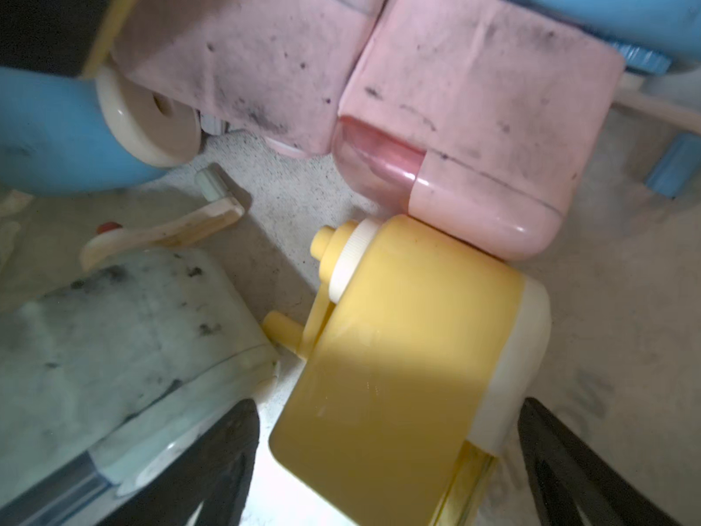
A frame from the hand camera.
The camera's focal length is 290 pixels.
Horizontally, the pale green sharpener at x=113, y=340 is offset from the gripper to the left.
For the jaws to point directly at the yellow sharpener at x=400, y=347, the camera frame direction is up.
The approach-axis offset between the TCP and the pink sharpener at x=477, y=136 is 2.5 centimetres.
The alignment correction needed for the pink sharpener at x=477, y=136 in the gripper's own frame is 2.3 centimetres to the right and 7.9 centimetres up.
The side-to-side move that centers the gripper on the yellow sharpener at x=400, y=347 is 0.2 centimetres to the right.
Along the camera's viewing axis, the pale green sharpener at x=113, y=340 is 8.6 centimetres out.
The tool-frame vertical offset from the gripper line to the pale green sharpener at x=113, y=340 comes out to 2.9 centimetres up.
